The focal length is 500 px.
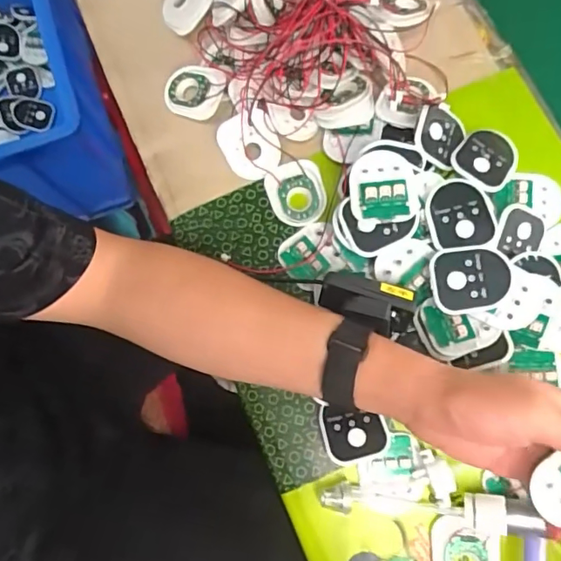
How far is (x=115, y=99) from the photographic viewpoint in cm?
47.9

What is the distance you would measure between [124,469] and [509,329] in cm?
40.5

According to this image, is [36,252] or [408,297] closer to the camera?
[36,252]

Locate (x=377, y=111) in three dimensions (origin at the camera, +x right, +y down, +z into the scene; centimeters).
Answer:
(8.6, -15.0, 44.5)

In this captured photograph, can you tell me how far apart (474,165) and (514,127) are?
0.070 meters

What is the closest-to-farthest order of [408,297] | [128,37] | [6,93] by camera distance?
[408,297]
[128,37]
[6,93]

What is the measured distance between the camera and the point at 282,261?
43.3 cm

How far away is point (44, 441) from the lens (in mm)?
471

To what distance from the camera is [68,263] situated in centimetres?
34.8

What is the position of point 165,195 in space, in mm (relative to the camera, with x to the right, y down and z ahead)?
(-105, -77, 459)

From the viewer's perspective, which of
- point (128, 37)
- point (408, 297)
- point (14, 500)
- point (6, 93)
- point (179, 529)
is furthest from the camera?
point (6, 93)

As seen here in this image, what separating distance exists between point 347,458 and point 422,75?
0.346m

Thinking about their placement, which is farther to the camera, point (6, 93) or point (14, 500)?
point (6, 93)

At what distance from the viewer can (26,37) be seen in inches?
32.68

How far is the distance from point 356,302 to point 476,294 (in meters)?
0.090

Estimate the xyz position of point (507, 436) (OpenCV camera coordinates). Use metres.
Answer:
(0.133, 0.091, 0.294)

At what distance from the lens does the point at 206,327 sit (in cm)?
37.6

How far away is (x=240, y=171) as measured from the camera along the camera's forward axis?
455 mm

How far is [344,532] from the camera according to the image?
38.1 cm

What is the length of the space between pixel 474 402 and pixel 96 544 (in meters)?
0.401

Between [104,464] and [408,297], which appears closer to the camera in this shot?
[408,297]

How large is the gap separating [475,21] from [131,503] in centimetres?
59.0
